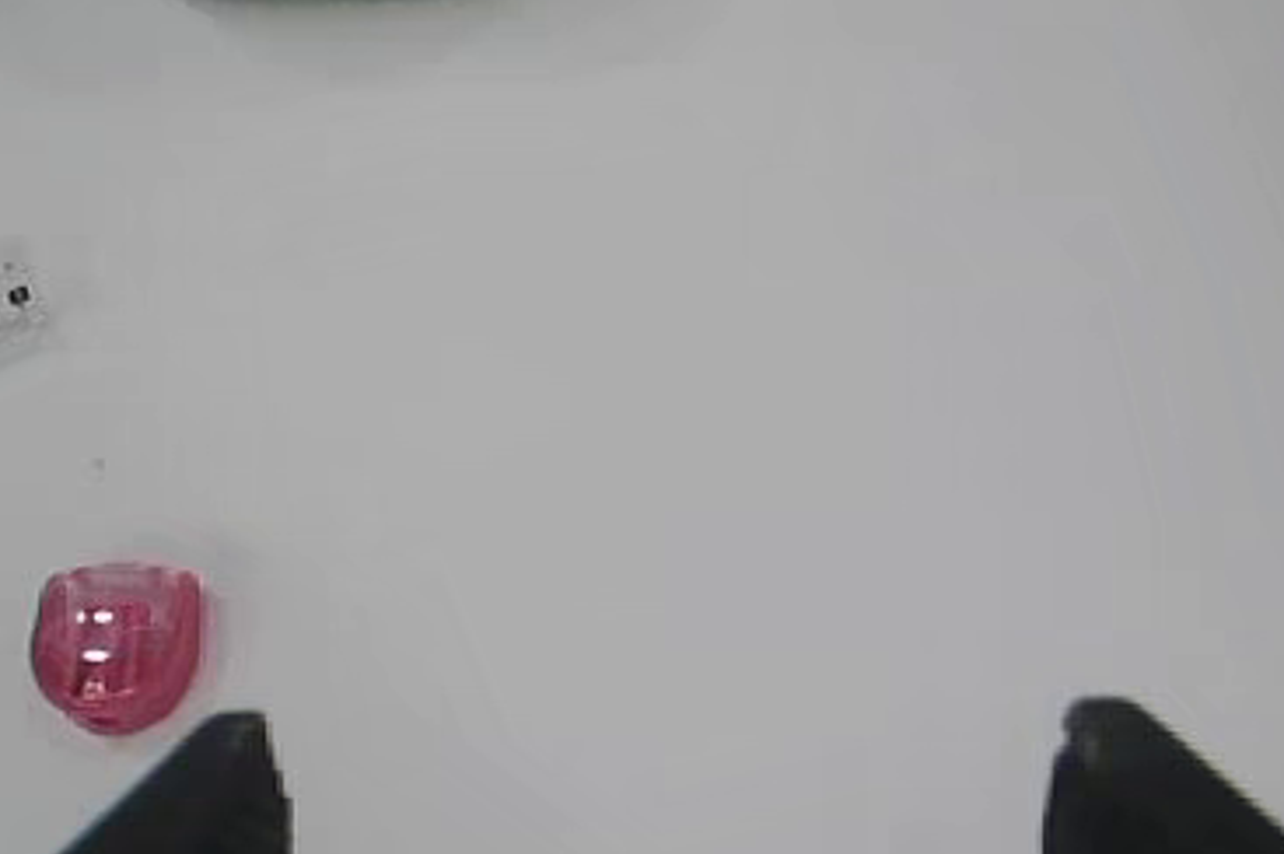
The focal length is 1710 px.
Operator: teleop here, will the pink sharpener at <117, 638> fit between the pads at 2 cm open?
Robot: No.
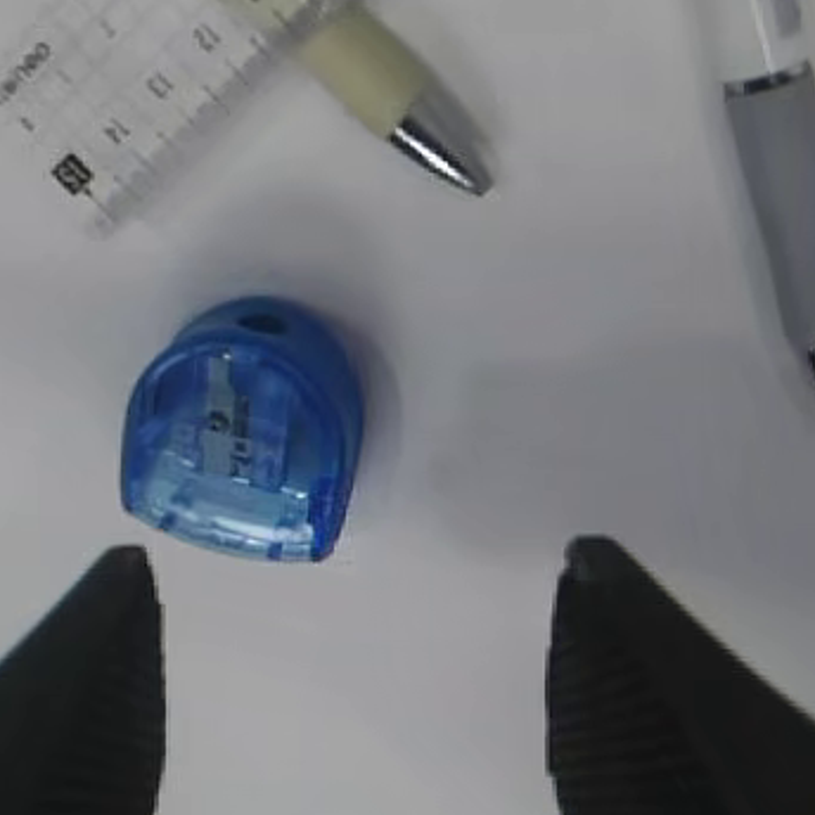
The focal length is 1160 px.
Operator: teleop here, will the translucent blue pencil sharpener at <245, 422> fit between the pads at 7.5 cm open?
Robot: Yes.
